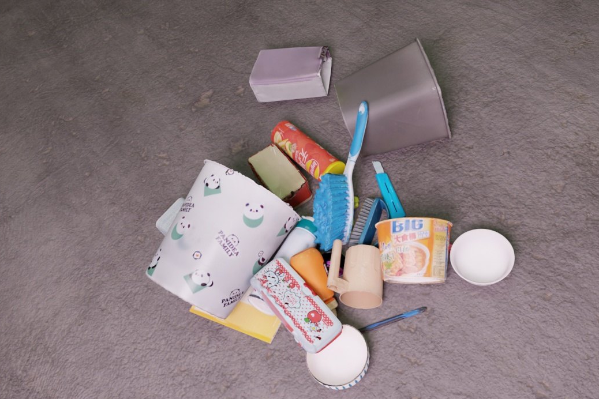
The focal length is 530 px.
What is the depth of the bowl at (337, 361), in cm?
97.8
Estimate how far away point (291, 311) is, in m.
0.96
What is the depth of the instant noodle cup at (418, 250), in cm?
102.0
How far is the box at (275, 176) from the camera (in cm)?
124.3
